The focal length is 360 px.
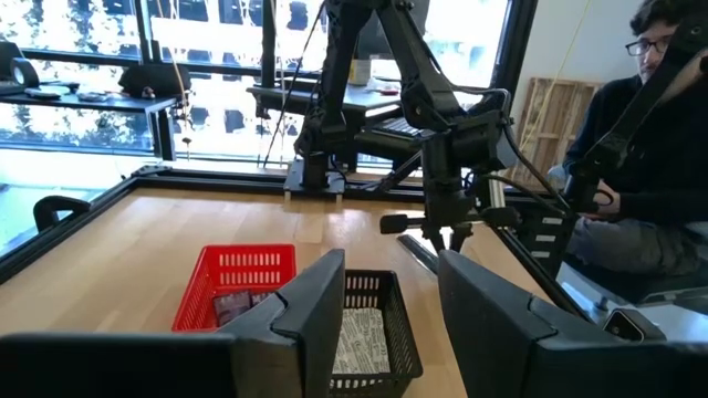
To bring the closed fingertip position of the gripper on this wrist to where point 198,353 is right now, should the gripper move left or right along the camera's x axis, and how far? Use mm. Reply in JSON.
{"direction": "left", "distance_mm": 26}

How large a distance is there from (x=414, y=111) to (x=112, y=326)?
17.95 inches

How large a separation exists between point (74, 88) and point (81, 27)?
101.5cm

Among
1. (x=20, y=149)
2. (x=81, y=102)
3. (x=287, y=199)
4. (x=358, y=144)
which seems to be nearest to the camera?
(x=287, y=199)

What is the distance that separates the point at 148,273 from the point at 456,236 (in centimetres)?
42.4

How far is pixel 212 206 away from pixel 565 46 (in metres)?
3.539

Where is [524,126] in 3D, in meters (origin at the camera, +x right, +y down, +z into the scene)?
(1.625, -0.736, 3.456)

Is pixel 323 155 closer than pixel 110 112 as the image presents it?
Yes

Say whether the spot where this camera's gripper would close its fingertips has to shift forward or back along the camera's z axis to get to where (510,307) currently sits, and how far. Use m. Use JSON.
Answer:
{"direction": "back", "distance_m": 0.041}

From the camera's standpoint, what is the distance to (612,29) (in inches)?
122.28

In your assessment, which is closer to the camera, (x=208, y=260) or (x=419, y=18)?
(x=208, y=260)

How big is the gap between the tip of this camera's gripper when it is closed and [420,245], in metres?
0.511

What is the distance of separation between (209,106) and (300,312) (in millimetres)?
3114

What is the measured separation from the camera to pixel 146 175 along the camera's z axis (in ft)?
2.475

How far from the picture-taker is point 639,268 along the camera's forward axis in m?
1.120

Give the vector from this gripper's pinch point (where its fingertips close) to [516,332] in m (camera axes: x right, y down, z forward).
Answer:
(0.018, 0.004, -0.047)

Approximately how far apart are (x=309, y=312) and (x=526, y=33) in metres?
0.754

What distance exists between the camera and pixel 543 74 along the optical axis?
325.8 cm

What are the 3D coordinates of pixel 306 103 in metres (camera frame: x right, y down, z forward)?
(-0.158, -0.312, 1.126)

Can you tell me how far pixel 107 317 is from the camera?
1.308ft

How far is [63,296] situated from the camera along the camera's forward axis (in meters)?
0.421

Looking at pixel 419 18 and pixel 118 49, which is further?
pixel 118 49

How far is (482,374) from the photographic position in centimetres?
7.6

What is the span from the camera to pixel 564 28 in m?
3.088

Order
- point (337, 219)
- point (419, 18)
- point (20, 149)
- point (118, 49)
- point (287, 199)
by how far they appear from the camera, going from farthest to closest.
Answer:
1. point (20, 149)
2. point (118, 49)
3. point (419, 18)
4. point (287, 199)
5. point (337, 219)

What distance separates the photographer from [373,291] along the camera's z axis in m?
0.438

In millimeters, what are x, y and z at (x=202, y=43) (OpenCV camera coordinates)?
(-1159, -1194, 2671)
